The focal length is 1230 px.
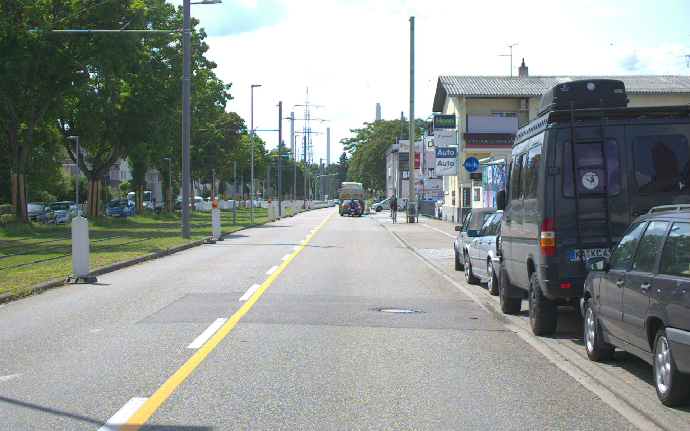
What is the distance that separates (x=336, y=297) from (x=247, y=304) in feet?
7.15

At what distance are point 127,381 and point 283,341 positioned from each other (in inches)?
126

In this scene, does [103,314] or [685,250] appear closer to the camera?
[685,250]

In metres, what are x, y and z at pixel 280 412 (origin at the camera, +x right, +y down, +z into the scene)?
(-0.43, 1.36, 8.40)

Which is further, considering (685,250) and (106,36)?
(106,36)

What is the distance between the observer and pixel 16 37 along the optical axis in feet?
169

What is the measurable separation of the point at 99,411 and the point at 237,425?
98 centimetres

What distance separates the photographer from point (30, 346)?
479 inches

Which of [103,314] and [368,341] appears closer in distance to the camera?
[368,341]

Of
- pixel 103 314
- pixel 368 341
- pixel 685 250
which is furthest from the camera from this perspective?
pixel 103 314

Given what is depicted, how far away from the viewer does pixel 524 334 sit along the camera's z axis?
1410 cm

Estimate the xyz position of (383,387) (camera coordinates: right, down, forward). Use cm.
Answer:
(32, 138, 966)

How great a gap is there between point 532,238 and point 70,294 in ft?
24.8

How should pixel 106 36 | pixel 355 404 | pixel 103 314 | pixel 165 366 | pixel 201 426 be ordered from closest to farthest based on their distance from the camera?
pixel 201 426
pixel 355 404
pixel 165 366
pixel 103 314
pixel 106 36

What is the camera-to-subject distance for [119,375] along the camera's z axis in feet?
33.1

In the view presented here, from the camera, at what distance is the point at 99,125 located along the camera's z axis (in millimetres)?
71266

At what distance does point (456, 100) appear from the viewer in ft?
253

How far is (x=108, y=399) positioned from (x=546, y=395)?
339 centimetres

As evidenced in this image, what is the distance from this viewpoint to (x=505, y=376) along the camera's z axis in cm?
1065

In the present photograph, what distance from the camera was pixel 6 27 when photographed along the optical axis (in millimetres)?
44190

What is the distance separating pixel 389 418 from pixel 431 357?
335cm

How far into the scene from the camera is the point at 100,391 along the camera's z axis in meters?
9.18

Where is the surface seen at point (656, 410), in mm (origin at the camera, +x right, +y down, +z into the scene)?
(2246, 1418, 8816)
